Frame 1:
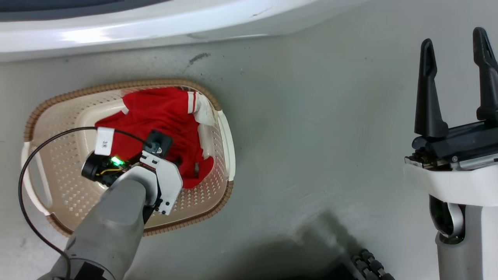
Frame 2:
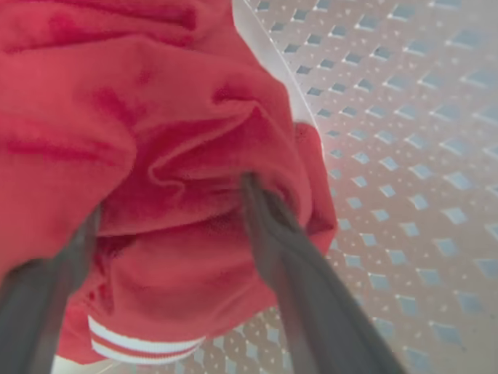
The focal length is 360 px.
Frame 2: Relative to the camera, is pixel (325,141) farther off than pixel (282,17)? yep
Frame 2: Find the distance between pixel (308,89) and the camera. approximately 205 mm
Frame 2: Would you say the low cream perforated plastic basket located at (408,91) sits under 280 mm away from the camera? yep
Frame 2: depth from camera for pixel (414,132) approximately 167 mm
